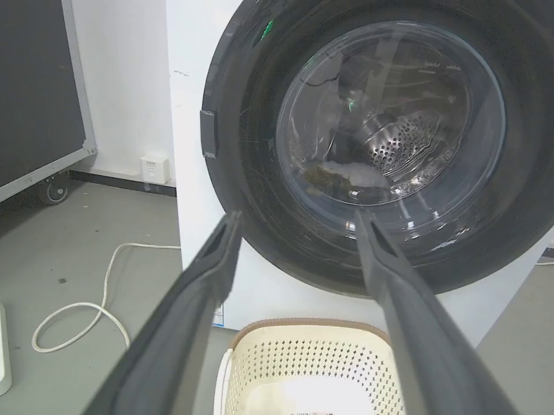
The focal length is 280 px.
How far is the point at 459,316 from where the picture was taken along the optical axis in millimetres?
503

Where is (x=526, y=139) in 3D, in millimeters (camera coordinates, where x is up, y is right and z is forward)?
(83, 306, 311)

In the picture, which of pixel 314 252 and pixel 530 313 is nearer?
pixel 314 252

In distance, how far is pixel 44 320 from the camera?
0.662 m

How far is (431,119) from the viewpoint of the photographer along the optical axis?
0.385 meters

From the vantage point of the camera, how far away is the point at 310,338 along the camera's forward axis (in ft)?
1.748

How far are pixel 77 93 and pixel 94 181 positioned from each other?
1.241 ft

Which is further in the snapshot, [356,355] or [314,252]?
[356,355]

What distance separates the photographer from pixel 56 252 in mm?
858

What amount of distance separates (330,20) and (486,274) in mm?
406

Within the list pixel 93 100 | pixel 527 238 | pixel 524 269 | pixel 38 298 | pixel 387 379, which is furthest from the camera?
pixel 93 100

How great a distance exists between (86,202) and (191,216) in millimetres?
826

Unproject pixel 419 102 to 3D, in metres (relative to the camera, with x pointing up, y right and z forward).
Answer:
(0.149, 0.200, 0.376)

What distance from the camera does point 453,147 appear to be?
39.7 centimetres

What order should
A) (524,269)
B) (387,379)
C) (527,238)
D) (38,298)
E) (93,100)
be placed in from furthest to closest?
(93,100), (38,298), (387,379), (524,269), (527,238)

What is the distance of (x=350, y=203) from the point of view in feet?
1.540

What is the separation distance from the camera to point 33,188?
1.026m

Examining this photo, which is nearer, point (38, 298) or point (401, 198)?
point (401, 198)

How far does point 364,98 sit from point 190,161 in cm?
27.7

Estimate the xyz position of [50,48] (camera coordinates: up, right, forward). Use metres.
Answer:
(0.460, -0.655, 0.825)

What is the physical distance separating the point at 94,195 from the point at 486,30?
1.287 m

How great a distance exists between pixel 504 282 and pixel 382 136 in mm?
338

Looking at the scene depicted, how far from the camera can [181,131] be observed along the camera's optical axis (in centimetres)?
42.4
